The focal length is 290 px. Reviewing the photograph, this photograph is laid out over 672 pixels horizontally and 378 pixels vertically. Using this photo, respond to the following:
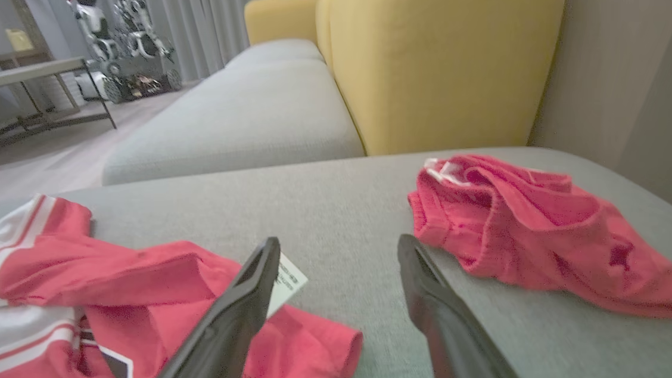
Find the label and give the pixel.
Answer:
[286, 282]

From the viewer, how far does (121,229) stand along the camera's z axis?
0.971 ft

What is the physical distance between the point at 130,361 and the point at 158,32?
4016 millimetres

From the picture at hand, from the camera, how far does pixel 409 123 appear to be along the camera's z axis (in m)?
0.544

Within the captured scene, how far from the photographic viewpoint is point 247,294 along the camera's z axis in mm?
77

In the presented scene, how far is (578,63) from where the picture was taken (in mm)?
485

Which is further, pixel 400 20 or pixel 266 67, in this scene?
pixel 266 67

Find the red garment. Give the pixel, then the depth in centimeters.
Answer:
(543, 233), 15.8 centimeters

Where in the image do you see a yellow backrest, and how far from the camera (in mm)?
[429,61], 492 mm

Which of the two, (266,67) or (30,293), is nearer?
(30,293)

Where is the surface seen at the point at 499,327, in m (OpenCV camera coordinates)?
(0.103, 0.087, 0.175)

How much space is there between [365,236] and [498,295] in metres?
0.110

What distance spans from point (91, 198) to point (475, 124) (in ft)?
2.009

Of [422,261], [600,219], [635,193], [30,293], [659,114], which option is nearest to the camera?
[422,261]

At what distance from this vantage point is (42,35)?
2541 millimetres

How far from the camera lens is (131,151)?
0.615 m

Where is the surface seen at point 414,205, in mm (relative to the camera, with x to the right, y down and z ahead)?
(70, 15, 262)

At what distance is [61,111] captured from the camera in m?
2.654

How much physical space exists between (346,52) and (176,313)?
2.846 feet

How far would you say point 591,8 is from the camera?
45.8cm
